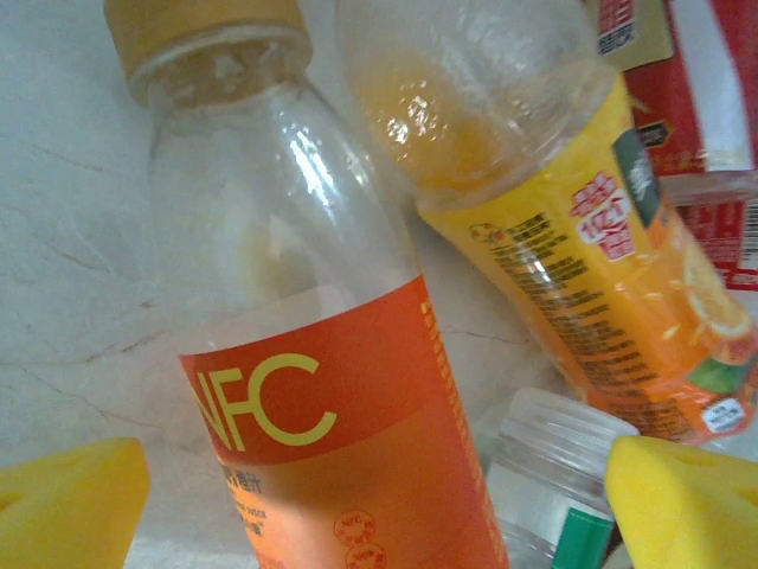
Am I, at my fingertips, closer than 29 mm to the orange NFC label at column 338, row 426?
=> Yes.
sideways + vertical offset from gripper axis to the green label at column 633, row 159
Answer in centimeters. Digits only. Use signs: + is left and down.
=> [-6.4, -5.0]
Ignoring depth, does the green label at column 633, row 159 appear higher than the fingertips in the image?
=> Yes.
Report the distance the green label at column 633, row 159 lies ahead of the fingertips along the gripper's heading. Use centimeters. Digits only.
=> 4.9
